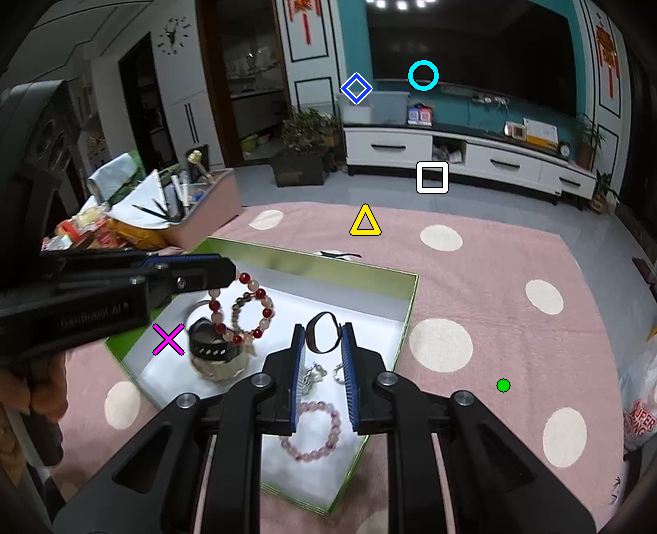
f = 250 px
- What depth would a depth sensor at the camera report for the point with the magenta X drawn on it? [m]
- 0.28 m
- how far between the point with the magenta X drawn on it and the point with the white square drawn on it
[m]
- 1.80 m
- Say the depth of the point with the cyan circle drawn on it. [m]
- 1.32 m
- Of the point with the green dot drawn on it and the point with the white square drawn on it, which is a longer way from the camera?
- the point with the white square drawn on it
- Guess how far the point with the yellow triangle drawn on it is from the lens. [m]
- 0.44 m
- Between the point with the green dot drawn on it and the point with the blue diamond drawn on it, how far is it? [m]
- 2.05 m
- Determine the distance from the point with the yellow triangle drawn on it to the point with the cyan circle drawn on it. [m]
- 1.67 m
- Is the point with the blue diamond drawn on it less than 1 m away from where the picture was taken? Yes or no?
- no
